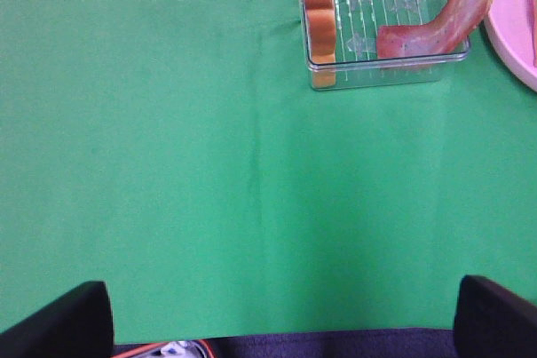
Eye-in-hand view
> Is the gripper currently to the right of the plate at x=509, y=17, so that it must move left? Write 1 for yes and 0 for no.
0
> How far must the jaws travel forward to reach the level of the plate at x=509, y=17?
332 mm
